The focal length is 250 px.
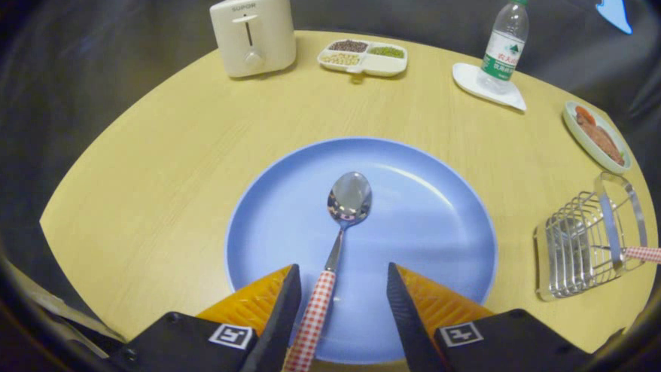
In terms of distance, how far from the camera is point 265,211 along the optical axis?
20.8 centimetres

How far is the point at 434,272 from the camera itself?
0.174m

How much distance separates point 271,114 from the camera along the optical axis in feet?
1.024

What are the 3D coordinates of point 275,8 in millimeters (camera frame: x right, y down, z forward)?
(-90, -299, 267)

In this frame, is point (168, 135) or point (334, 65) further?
point (334, 65)

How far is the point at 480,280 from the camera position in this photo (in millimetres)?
147

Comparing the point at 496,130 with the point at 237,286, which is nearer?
the point at 237,286

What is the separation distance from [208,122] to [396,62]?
33.3 cm

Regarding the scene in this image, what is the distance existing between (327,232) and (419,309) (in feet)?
0.387

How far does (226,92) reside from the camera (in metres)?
0.356

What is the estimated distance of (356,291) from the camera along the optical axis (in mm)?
171

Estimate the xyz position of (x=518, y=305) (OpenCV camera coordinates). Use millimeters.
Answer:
(167, 131, 148)

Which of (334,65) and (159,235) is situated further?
(334,65)

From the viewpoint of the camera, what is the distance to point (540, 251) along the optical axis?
6.63 inches

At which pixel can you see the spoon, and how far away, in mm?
(330, 256), 180 mm

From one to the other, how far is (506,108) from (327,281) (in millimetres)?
402

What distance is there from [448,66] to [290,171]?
0.418 meters

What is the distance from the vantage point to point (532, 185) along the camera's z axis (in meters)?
0.224

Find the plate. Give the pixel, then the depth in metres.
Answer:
[435,214], 0.204 metres
